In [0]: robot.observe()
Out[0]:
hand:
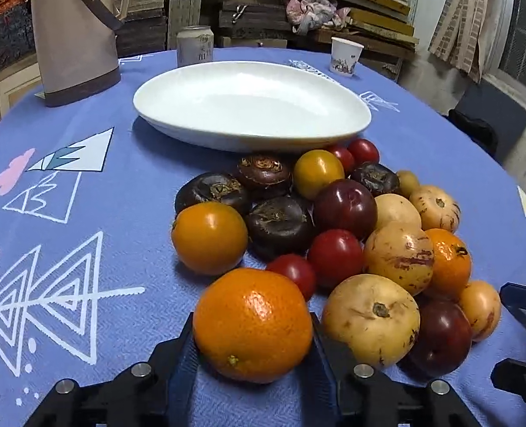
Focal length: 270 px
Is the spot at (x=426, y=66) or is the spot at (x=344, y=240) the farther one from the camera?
spot at (x=426, y=66)
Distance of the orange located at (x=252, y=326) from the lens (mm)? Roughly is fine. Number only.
83
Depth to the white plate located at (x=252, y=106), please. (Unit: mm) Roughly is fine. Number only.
301
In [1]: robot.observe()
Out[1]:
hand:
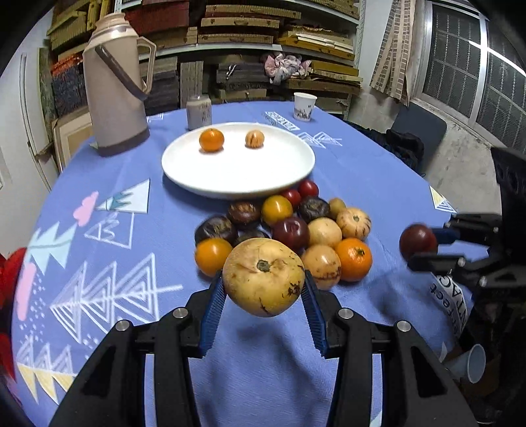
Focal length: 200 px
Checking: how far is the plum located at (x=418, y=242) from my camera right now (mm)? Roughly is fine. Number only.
130
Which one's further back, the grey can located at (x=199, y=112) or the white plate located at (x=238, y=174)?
grey can
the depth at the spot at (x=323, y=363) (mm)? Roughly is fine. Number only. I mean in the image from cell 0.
79
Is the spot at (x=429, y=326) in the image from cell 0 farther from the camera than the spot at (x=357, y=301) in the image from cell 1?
Nope.
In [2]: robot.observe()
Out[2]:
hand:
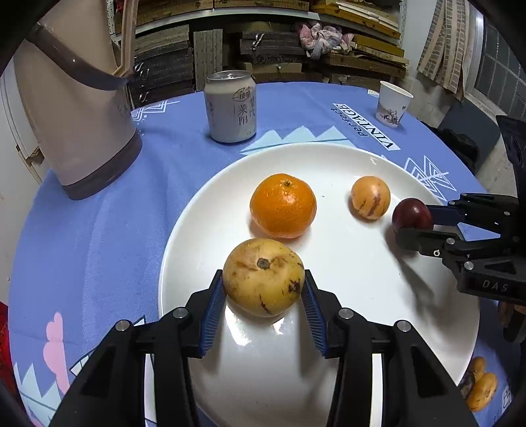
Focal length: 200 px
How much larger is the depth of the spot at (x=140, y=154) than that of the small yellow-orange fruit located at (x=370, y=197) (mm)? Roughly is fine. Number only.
92
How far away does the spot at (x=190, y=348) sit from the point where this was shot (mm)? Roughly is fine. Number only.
60
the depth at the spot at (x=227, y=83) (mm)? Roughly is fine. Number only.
185
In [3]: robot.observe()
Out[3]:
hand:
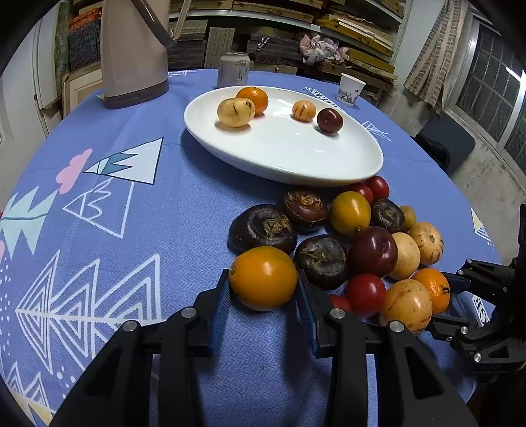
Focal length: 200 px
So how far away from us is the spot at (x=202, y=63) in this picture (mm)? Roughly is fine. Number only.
964
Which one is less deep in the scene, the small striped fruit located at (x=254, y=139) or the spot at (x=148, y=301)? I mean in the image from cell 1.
spot at (x=148, y=301)
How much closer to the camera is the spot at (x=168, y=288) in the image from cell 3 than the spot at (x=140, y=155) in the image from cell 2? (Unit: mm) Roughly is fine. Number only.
127
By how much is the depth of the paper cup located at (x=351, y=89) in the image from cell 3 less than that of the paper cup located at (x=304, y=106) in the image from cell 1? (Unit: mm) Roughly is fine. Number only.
115
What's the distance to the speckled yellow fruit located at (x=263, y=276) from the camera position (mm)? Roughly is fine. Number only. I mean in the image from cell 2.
98
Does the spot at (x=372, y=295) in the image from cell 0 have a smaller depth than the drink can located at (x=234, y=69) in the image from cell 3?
Yep.
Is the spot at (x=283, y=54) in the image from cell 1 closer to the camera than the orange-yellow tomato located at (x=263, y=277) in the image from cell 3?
Nope.
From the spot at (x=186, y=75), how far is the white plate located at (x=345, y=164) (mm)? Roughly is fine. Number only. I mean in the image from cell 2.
1149
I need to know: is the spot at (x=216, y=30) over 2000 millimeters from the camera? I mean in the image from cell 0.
Nope.
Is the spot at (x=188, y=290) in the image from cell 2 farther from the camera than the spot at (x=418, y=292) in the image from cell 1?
Nope.
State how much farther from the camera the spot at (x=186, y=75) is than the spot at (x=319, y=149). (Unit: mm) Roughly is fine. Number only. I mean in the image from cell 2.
667
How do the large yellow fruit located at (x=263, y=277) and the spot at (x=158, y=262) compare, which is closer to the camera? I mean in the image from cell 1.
large yellow fruit located at (x=263, y=277)
